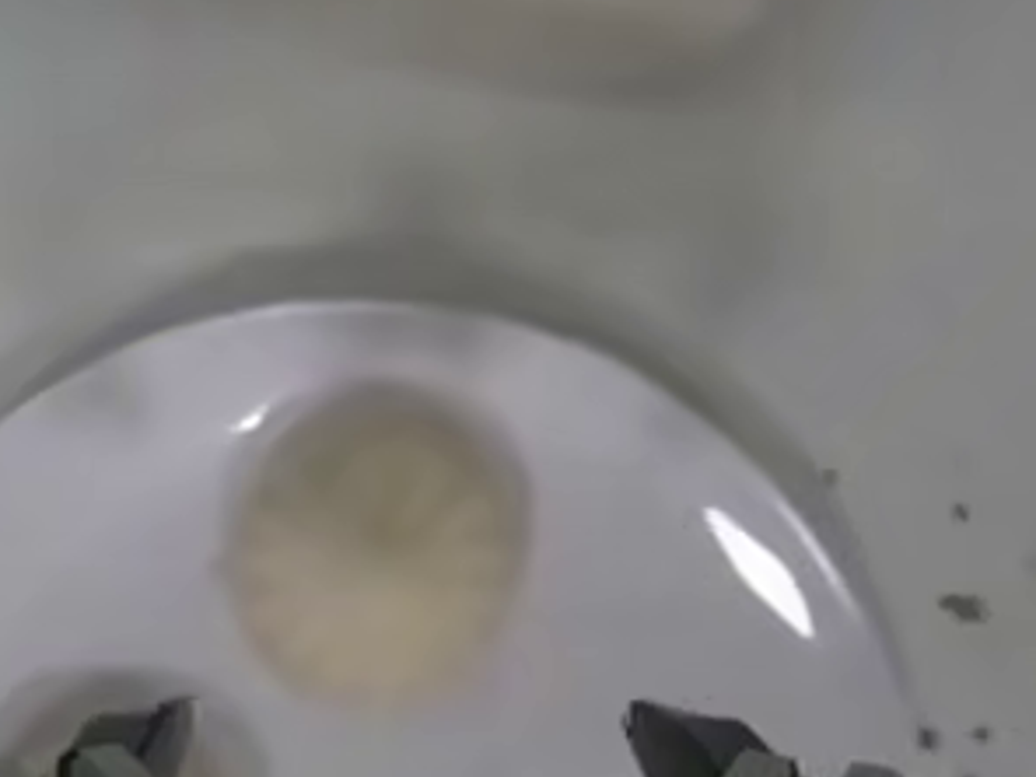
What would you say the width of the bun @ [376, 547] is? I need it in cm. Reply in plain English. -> From the image, the width of the bun @ [376, 547] is estimated at 8.1 cm.
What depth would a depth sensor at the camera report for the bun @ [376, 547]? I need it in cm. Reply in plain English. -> Looking through the camera, the bun @ [376, 547] is about 31.3 cm away.
